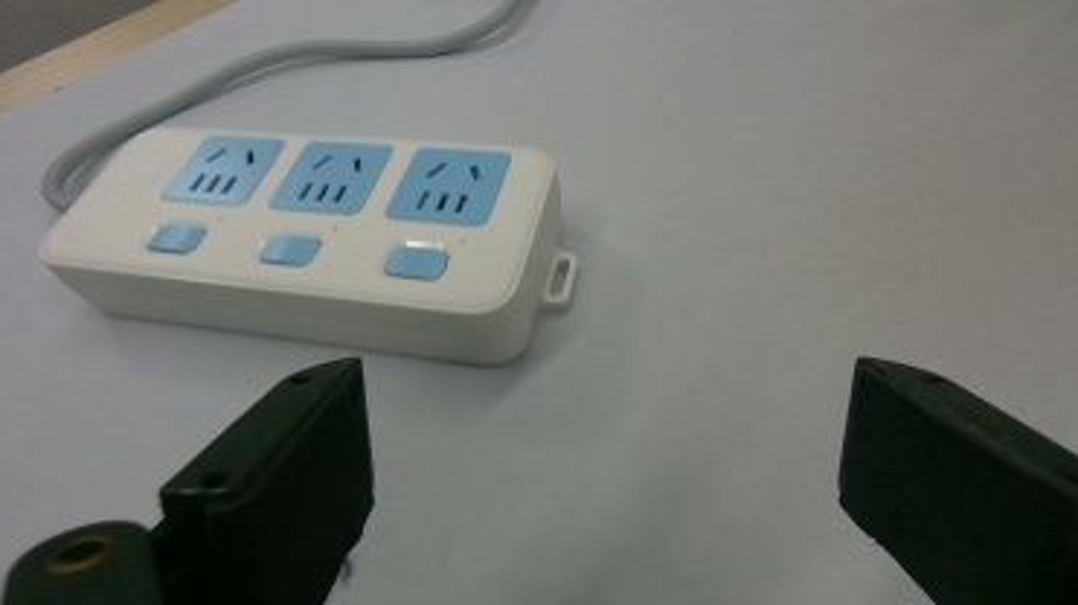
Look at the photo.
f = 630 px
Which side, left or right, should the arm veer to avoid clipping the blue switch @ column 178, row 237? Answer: right
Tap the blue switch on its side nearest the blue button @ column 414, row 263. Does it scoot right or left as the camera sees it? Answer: left
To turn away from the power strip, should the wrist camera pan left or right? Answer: right
